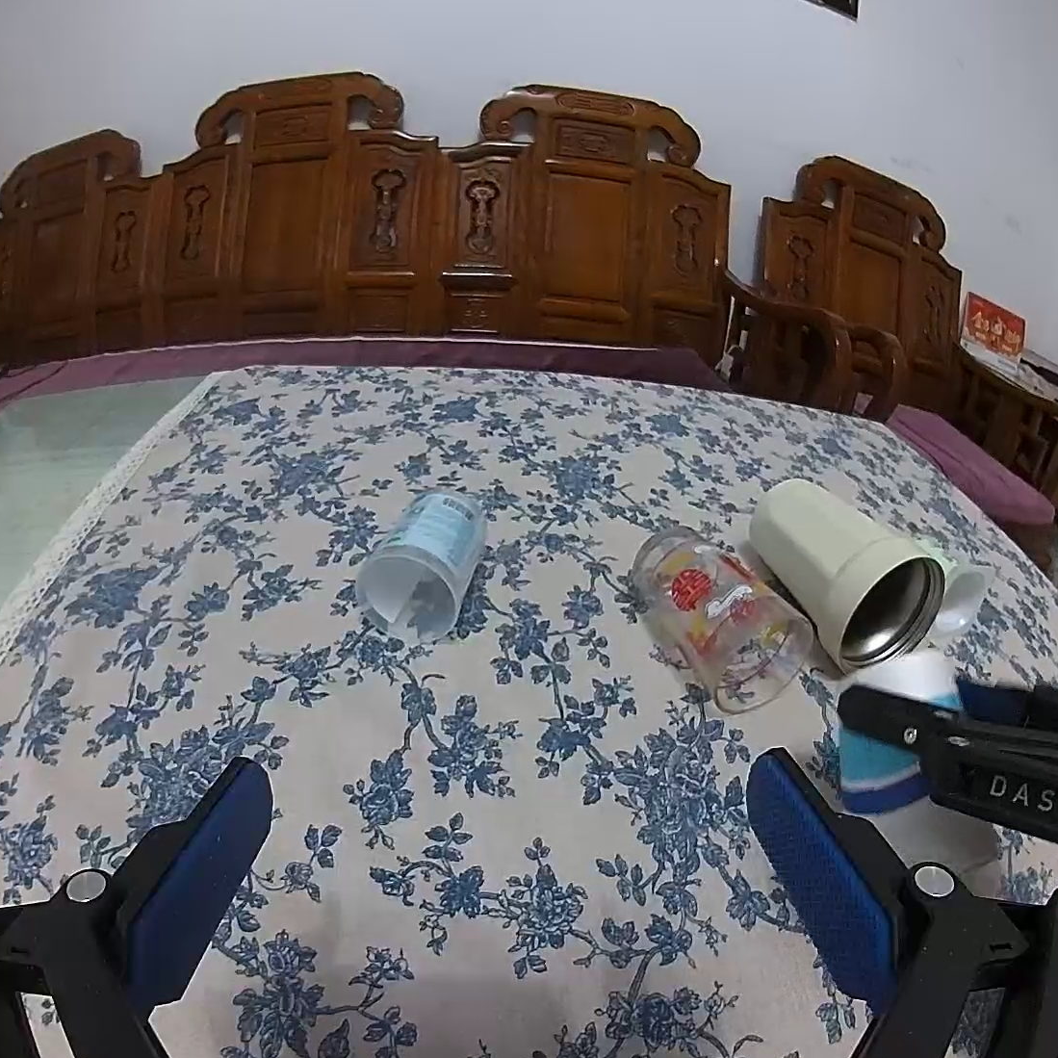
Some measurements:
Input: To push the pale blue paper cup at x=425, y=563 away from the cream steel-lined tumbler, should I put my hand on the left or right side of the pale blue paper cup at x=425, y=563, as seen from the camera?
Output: Right.
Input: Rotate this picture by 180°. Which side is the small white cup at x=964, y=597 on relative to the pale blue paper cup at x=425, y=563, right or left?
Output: Left.
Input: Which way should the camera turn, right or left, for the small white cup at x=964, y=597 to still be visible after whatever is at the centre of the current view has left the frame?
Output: Right.
